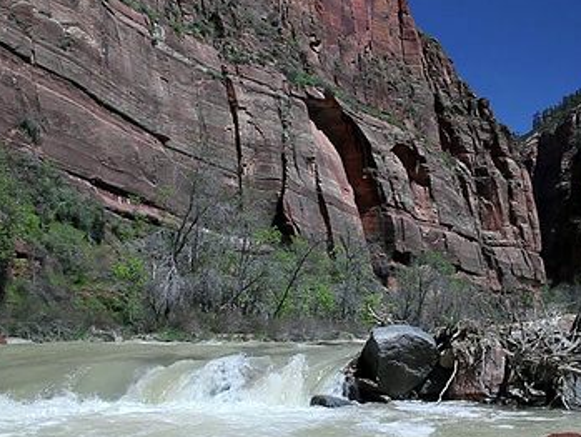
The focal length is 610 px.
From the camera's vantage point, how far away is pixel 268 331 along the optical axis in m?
22.5

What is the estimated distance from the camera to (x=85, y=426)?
753 cm

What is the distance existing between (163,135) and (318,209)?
42.0ft

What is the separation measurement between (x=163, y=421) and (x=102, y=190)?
23.8 meters

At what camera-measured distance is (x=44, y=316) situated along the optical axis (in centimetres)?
1856

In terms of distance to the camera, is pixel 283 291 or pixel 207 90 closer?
pixel 283 291

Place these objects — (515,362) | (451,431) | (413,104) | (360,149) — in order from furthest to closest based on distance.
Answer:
(413,104) → (360,149) → (515,362) → (451,431)

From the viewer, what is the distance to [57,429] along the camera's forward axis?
24.0 ft

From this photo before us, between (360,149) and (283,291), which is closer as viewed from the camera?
(283,291)

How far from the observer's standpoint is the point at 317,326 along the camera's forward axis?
2464 centimetres

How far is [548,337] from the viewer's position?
28.7 ft

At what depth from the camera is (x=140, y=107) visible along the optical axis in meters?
35.1

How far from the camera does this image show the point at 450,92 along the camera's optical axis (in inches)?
2667

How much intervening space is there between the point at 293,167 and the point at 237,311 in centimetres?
2069

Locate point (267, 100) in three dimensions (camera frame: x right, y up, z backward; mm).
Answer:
(-1599, 8414, -44570)

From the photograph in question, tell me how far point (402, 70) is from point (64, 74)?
40.5 meters

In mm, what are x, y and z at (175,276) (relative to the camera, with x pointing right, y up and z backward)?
(-4208, -2139, -22952)

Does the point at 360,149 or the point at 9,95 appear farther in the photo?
the point at 360,149

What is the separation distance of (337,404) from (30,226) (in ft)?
56.8

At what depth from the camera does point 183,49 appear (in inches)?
1619

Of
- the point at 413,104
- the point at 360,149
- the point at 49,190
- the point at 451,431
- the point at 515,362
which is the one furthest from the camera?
the point at 413,104

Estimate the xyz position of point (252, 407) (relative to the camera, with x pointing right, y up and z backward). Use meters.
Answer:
(-0.58, -2.91, -9.41)

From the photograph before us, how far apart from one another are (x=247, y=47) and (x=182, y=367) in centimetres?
3919
